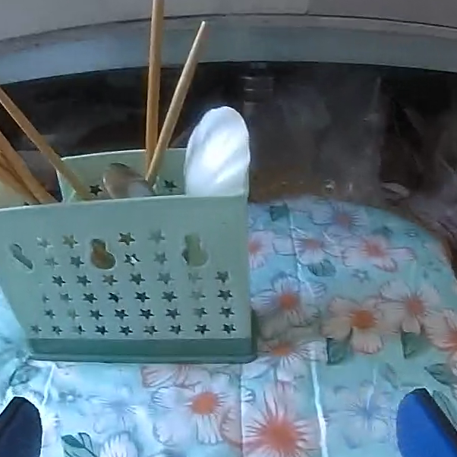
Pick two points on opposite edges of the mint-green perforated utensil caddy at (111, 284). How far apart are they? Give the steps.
True span ≈ 15.4 cm
Edges: (106, 152), (115, 362)
Span in the image = √((115 − 106)² + (362 − 152)²) = 210 px
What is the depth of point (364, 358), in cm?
32.0
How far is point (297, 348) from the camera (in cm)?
32.8
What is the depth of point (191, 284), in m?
0.297
